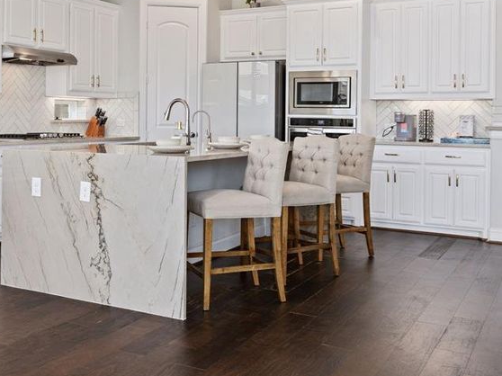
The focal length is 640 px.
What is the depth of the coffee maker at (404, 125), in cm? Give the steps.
Edges: (405, 113), (405, 141)
Physical span ≈ 28.4 cm
Apparent span = 141 - 113 = 28 px
Depth = focal length * physical span / apparent span = 640 * 28.4 / 28 = 649.1 cm
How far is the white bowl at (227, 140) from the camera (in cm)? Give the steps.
Edges: (216, 140), (240, 140)
Physical span ≈ 17.2 cm
Apparent span = 240 - 216 = 24 px
Depth = focal length * physical span / apparent span = 640 * 17.2 / 24 = 458.7 cm
